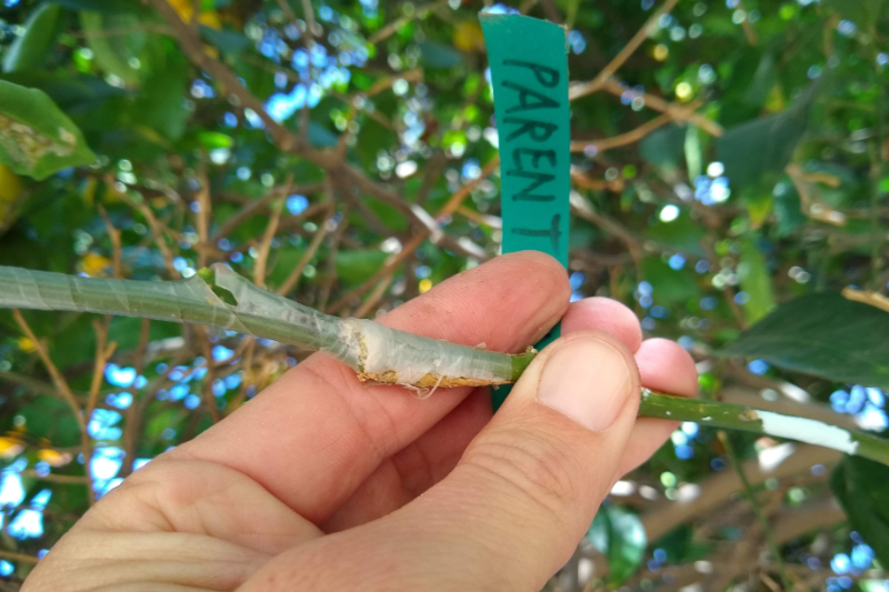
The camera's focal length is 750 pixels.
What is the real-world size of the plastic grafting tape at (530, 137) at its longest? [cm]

About 11.0 centimeters

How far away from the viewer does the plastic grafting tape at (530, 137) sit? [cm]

About 21.3 centimeters

